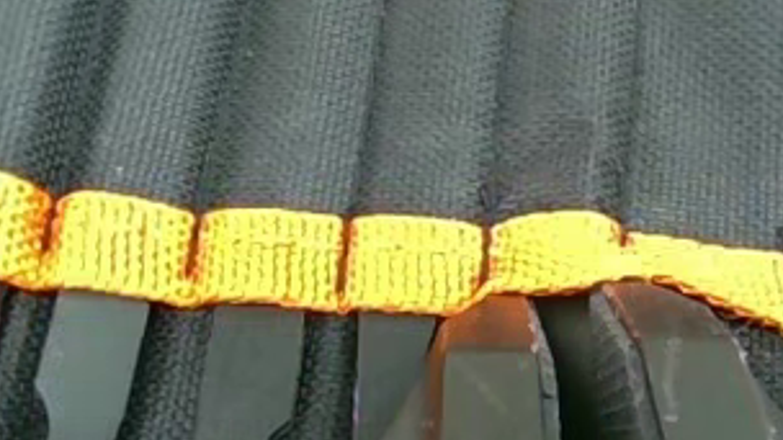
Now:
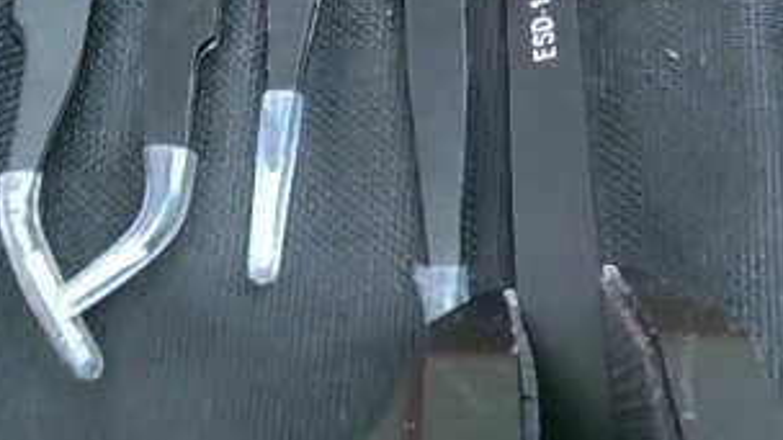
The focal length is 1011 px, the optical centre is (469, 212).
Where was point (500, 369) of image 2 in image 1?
on the gripper
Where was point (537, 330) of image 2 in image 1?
on the gripper
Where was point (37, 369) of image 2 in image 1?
out of view
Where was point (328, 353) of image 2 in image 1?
out of view
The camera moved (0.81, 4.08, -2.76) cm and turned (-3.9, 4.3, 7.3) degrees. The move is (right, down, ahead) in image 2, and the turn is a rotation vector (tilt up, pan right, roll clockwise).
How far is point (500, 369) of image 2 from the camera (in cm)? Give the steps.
Same point in image 1: it moves with the camera, so can't triangulate
Depth ≈ 7.7 cm
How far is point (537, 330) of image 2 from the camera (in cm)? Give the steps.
Same point in image 1: it moves with the camera, so can't triangulate
Depth ≈ 9.8 cm
